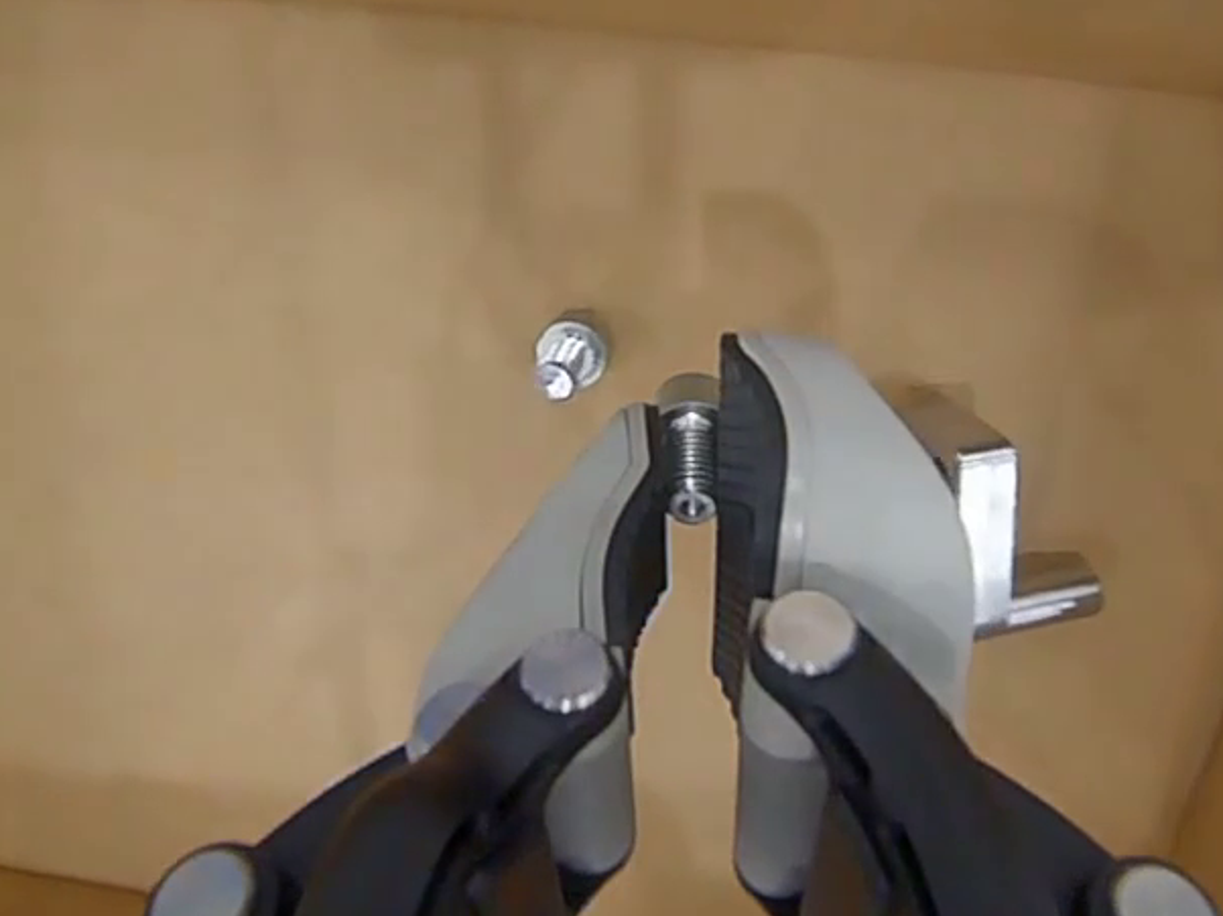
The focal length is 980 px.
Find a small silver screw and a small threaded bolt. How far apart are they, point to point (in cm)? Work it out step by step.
Small silver screw: pixel (573, 356), depth ~ 16.1 cm
Small threaded bolt: pixel (689, 401), depth ~ 12.8 cm
Offset in the image plane ~ 2.0 cm
Depth offset = 16.1 - 12.8 = 3.3 cm
Straight-line distance = sqrt(offset in the image plane**2 + depth offset**2) = sqrt(2.0**2 + 3.3**2) = 3.9 cm
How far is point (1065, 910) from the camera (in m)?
0.072
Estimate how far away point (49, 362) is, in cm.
17.5
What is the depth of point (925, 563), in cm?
10.3
